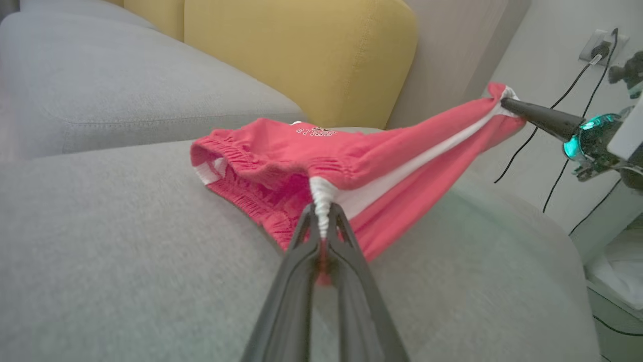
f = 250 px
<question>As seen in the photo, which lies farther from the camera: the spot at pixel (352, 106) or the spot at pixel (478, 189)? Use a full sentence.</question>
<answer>Checking the spot at pixel (352, 106) against the spot at pixel (478, 189), the farther from the camera turns out to be the spot at pixel (352, 106).</answer>
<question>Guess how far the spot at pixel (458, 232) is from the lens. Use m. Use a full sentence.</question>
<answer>The depth at the spot at pixel (458, 232) is 0.269 m.</answer>
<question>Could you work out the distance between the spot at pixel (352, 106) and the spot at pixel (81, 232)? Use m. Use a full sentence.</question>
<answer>The spot at pixel (352, 106) and the spot at pixel (81, 232) are 0.668 m apart.</answer>
